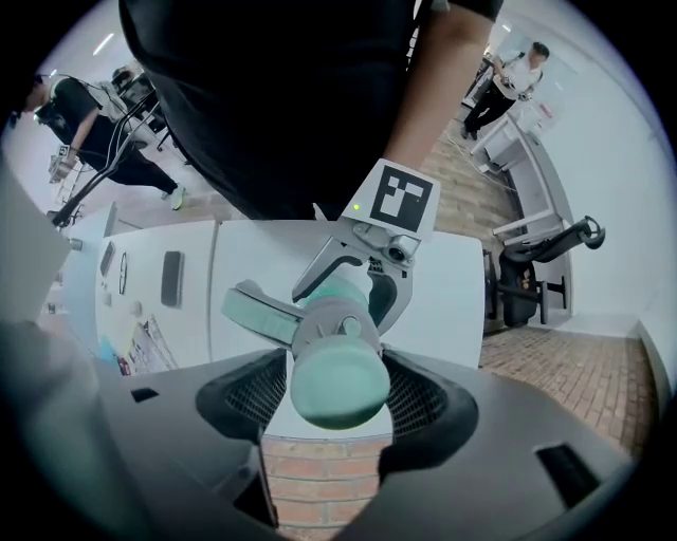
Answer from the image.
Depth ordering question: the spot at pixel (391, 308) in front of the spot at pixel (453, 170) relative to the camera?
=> Yes.
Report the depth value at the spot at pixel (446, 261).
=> Around 39.8 cm.
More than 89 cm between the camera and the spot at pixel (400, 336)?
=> No.
